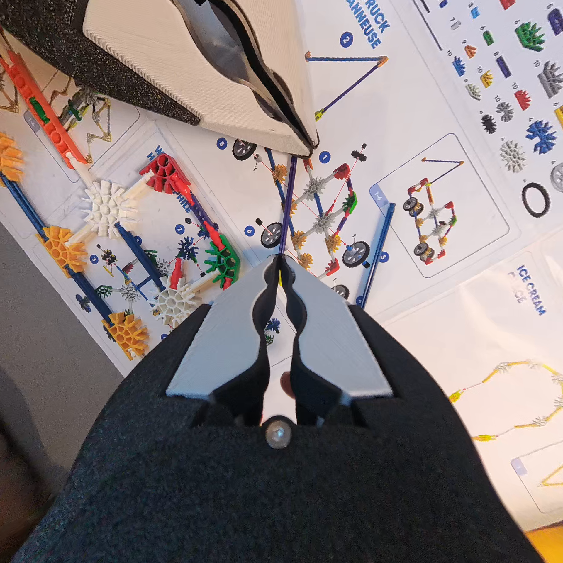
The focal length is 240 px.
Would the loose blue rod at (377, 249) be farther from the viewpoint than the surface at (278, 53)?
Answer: yes
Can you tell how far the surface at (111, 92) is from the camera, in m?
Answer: I'd say 0.086 m.
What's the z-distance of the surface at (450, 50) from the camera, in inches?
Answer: About 4.9 in.
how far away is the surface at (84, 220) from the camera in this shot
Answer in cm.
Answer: Roughly 16.3 cm.
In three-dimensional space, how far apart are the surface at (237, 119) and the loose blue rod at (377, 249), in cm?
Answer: They're about 10.4 cm apart.
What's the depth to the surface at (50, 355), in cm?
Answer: 19.7 cm.
